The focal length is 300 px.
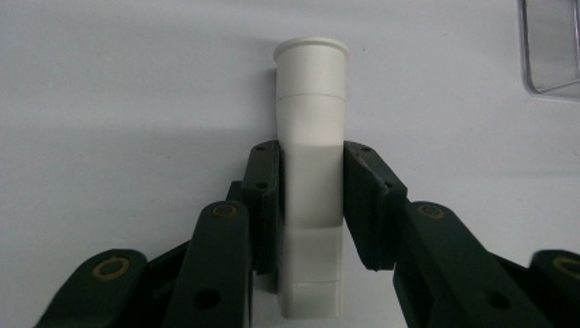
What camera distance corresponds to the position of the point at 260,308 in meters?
0.100

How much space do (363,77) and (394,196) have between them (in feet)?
0.233

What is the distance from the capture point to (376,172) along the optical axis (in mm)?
80

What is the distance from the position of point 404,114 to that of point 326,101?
0.059 meters

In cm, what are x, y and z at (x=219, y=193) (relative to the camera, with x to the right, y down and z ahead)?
(-2.5, 1.0, 10.7)

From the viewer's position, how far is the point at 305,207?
0.309ft

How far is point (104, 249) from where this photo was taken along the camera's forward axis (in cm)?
9.5

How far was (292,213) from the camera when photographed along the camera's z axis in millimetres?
94

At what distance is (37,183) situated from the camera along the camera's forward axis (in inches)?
3.54

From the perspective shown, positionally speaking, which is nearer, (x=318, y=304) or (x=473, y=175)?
(x=318, y=304)

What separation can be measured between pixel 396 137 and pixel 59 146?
0.125 meters

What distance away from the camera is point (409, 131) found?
13.4cm

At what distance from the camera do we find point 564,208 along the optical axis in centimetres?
16.1

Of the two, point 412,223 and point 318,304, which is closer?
point 412,223

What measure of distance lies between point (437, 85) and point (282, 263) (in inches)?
4.31

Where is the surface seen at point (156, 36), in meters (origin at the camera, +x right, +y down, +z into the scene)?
(-0.047, -0.045, 0.103)

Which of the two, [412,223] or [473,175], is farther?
[473,175]

